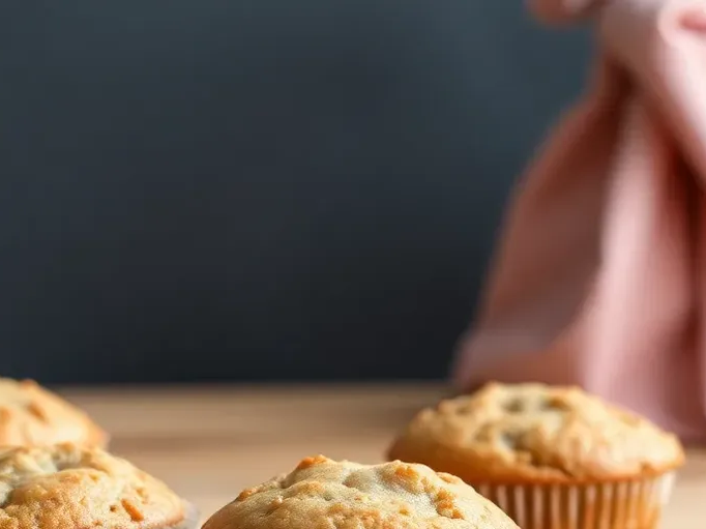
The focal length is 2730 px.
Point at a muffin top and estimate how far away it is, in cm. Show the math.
Pixel: (358, 519)
Opposite edges: (206, 522), (509, 519)
Size in the image = sqrt((509 - 206)^2 + (522 - 519)^2) = 303 px
Actual size ≈ 6.8 cm
Distance from the camera = focal length * actual size / size in the image = 2730 * 6.8 / 303 = 61.3 cm
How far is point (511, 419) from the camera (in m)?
0.729
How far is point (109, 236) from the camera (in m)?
1.080
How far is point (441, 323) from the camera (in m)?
1.084
